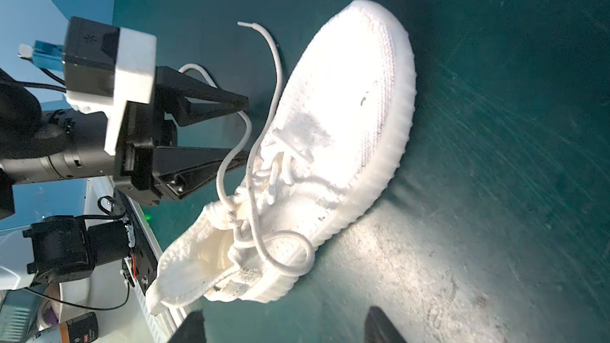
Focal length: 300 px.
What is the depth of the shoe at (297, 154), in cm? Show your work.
Actual size ≈ 21.3 cm
Edge pixels: (248, 299), (349, 5)
Apparent size = √((349 - 248)² + (299 - 5)²) = 311 px
Depth = focal length × actual size / apparent size = 300 × 21.3 / 311 = 20.5 cm
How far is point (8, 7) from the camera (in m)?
0.521
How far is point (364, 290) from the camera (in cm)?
21.4
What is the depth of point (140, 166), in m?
0.231
